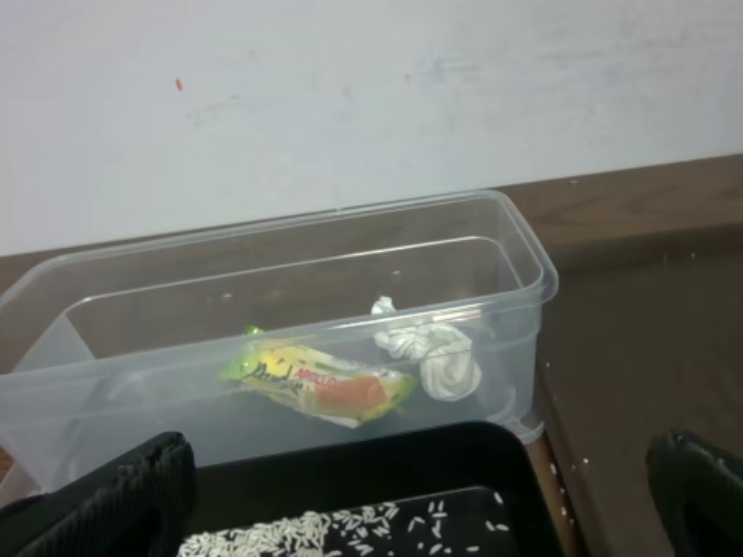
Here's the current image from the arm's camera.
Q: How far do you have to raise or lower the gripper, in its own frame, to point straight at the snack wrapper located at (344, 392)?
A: 9.7cm down
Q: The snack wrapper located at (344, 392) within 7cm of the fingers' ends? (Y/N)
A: N
